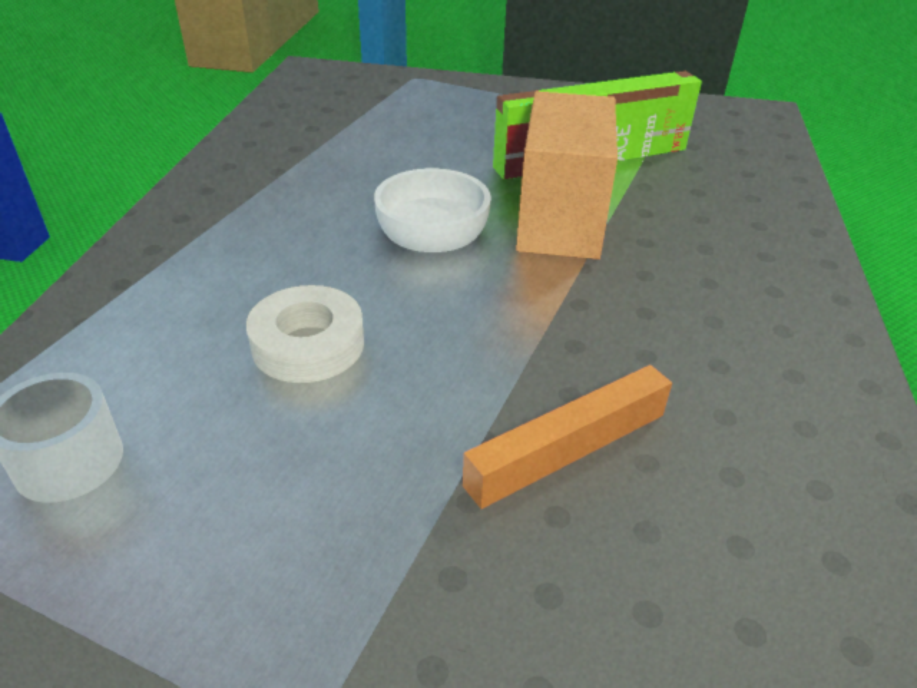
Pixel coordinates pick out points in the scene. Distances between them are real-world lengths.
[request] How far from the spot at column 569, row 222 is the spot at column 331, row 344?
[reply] Approximately 18.4 centimeters
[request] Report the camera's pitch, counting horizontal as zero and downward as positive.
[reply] Approximately 40°
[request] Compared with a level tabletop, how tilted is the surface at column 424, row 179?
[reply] Approximately 85°
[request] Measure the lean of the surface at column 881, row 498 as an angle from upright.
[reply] Approximately 90°
